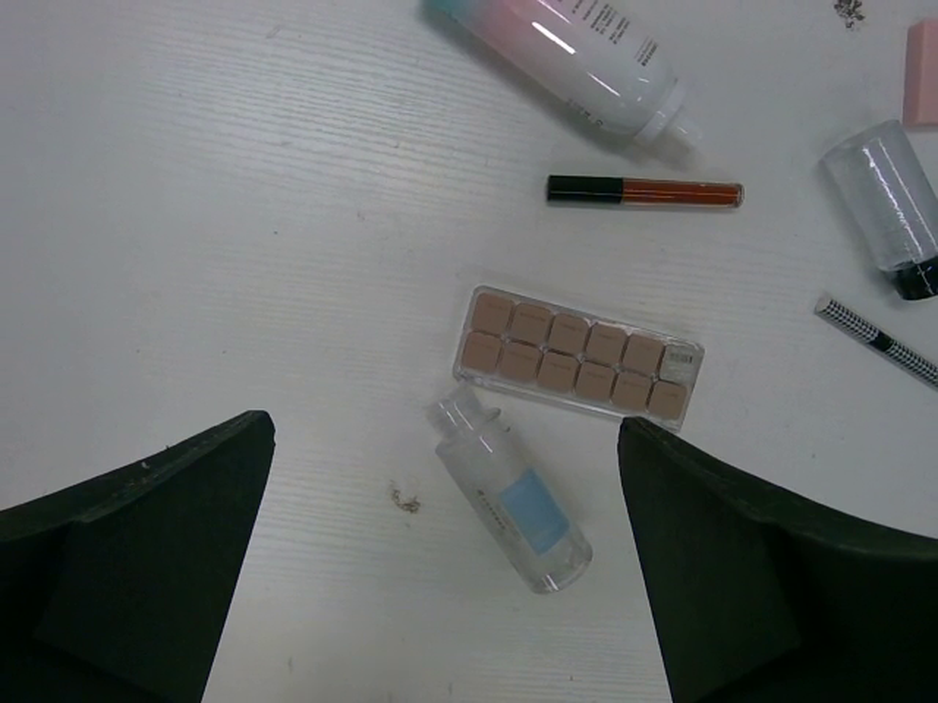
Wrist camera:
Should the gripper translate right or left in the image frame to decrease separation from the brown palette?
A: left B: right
B
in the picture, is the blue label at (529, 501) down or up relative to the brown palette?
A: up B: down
B
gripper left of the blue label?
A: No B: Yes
B
